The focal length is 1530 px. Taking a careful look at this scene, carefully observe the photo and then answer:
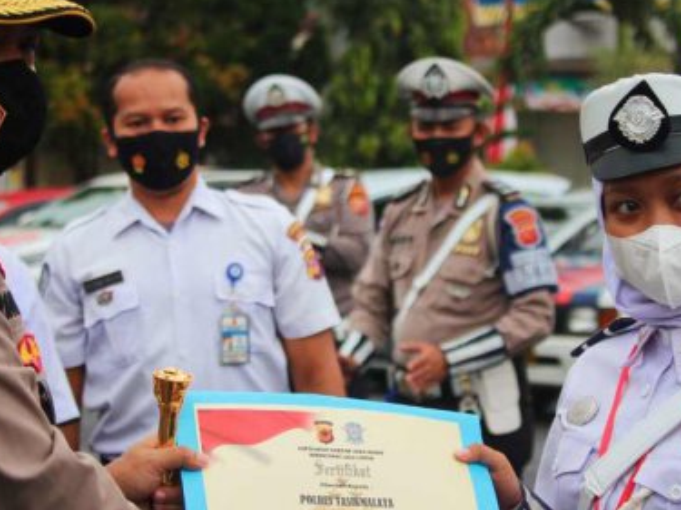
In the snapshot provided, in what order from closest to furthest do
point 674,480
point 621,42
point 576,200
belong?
point 674,480
point 576,200
point 621,42

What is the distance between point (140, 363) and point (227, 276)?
0.37 meters

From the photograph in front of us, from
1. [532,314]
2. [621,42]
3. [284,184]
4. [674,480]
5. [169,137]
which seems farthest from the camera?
[621,42]

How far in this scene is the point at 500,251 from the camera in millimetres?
6032

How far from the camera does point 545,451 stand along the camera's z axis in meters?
3.32

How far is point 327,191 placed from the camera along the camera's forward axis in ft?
29.1

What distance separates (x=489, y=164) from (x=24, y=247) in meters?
14.8

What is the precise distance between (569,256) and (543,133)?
29.6 meters

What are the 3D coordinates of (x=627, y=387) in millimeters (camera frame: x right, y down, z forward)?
(580, 268, 3102)

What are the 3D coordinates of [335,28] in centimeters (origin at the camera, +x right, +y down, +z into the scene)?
(-9, -391, 2644)

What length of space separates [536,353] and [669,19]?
51.4 feet

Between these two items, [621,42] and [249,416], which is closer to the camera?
[249,416]

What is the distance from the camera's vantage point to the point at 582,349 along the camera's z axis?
10.9 ft

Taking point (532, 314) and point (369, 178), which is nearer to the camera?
point (532, 314)

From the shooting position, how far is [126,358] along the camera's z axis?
464 cm

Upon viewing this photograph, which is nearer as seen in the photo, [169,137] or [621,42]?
[169,137]

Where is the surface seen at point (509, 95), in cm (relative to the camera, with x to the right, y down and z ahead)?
(320, -303, 2907)

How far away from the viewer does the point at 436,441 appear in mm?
3141

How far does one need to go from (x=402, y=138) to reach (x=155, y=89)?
2138cm

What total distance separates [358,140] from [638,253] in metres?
23.2

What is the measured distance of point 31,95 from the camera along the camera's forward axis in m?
2.76

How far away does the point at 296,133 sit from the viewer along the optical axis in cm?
894

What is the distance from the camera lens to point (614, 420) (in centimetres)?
306
